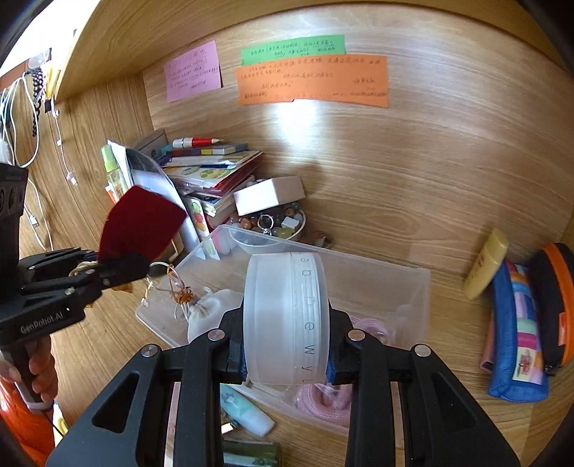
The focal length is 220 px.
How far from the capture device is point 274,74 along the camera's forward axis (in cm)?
22.4

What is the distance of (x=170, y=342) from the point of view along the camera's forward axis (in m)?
0.153

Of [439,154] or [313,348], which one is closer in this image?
[313,348]

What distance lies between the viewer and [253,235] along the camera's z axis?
0.846 feet

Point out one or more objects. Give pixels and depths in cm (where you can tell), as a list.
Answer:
- frosted jar [285,315]: 7.4 cm
- clear bin [394,284]

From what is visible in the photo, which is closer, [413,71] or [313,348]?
[313,348]

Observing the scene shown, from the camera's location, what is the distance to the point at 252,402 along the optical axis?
0.555 ft

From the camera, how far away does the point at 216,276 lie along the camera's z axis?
1.008 ft

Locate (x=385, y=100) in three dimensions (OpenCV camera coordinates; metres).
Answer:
(0.109, -0.150, 0.187)

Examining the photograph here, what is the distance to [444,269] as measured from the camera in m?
0.261

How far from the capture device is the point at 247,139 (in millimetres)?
307

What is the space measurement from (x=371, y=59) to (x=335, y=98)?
6.7cm

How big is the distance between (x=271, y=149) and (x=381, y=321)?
0.866 ft

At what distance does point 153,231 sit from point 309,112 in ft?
0.722

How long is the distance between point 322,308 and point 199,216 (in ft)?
0.831

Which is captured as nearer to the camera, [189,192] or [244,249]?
[189,192]

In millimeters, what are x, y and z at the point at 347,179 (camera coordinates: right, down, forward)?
(81, -77, 271)

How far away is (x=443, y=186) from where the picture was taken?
208 millimetres
